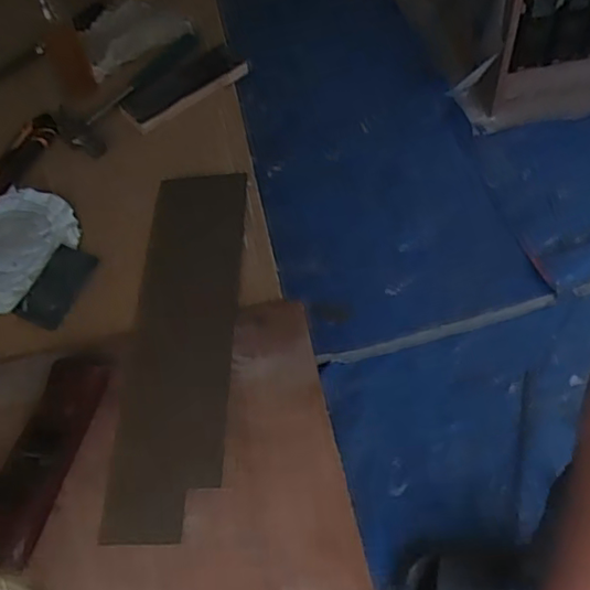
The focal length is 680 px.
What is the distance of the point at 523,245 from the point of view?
1514mm

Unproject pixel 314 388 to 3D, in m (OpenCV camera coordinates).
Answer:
(0.019, 0.089, 0.649)

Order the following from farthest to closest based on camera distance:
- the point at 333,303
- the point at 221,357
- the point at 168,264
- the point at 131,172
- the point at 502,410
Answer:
1. the point at 333,303
2. the point at 502,410
3. the point at 131,172
4. the point at 168,264
5. the point at 221,357

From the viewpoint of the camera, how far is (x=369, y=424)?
130.0 cm

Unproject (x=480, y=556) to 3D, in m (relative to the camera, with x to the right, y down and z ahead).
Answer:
(0.297, 0.419, 1.098)

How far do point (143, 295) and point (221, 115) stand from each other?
0.946 ft

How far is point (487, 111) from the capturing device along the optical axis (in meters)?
1.726

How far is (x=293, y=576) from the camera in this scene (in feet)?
1.827

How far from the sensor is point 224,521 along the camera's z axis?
0.591 metres

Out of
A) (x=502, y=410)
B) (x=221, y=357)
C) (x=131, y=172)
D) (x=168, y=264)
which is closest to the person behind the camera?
(x=221, y=357)

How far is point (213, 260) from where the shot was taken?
769mm

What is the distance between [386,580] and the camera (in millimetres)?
1132

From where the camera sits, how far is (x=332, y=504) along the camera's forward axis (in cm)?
58.8

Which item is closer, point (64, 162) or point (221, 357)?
point (221, 357)

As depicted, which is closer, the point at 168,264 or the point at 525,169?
the point at 168,264

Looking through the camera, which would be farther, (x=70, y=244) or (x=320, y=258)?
(x=320, y=258)

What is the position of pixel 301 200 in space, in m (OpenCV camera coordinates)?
(0.015, -0.220, 1.587)

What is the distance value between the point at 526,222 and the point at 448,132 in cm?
28.8

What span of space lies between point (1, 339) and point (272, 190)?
96.9 cm

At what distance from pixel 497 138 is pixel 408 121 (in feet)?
0.798

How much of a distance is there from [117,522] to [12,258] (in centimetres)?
34.6

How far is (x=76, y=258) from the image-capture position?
0.767 meters

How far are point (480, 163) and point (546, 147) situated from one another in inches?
6.96
